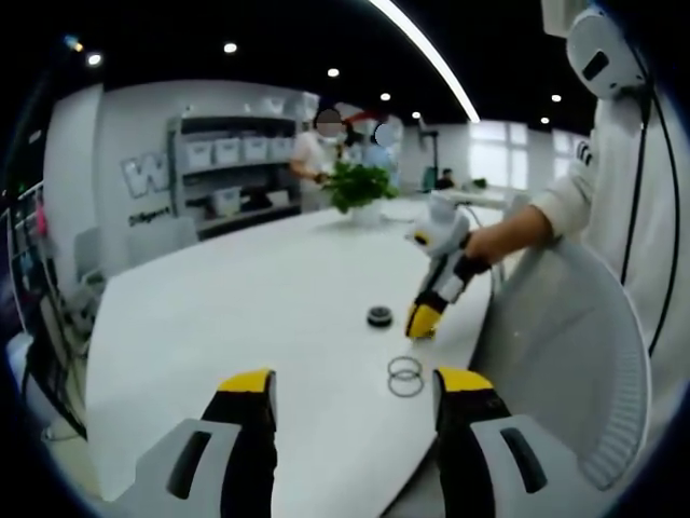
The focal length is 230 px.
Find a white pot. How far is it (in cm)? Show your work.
Position in the image: (364, 216)
Opposite edges: (353, 220), (380, 211)
Span in the image = √((380 − 353)² + (220 − 211)²) = 28 px
Real span ≈ 13.5 cm
Depth = focal length × real span ÷ span in the image = 230 × 13.5 ÷ 28 = 110.9 cm
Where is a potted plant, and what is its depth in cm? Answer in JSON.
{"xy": [356, 186], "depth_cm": 94.5}
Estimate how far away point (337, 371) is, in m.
0.278
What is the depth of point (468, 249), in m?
0.281
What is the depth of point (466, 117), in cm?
403.8
